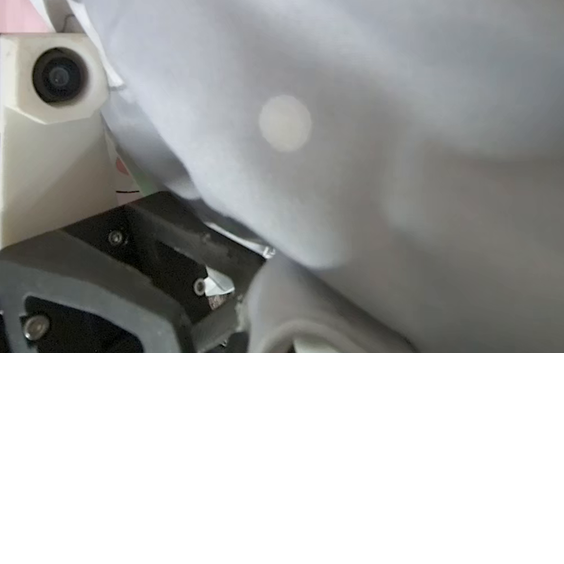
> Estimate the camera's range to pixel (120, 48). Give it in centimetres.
10cm
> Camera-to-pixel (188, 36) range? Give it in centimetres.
8cm
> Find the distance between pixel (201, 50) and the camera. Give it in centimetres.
8cm
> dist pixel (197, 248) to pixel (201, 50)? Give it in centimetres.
7cm
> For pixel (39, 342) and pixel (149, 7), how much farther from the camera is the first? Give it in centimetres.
4cm
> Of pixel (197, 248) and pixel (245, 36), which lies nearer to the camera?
pixel (245, 36)
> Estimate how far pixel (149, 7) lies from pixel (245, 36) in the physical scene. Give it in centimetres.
3cm
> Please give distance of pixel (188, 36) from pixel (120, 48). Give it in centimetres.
3cm
